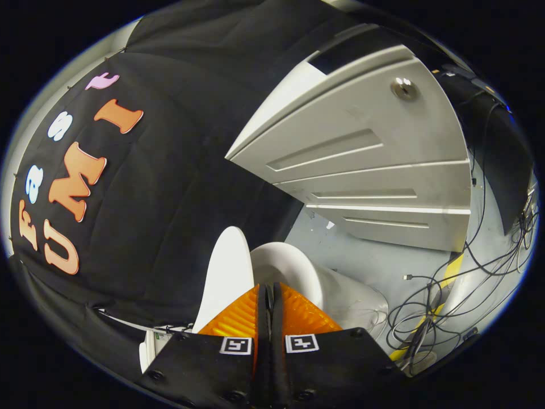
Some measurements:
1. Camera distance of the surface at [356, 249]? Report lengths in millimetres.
731 millimetres
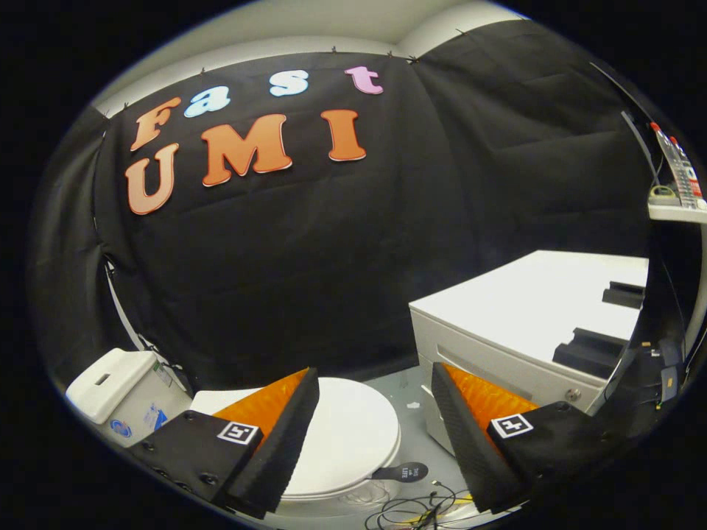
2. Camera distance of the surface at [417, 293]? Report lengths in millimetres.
1192 millimetres
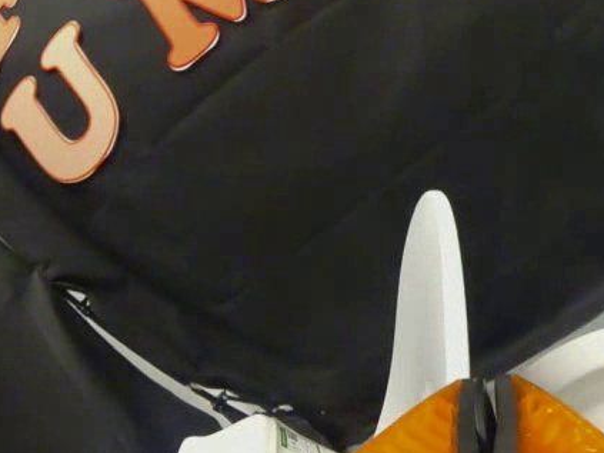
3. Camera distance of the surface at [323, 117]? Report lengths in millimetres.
991 millimetres
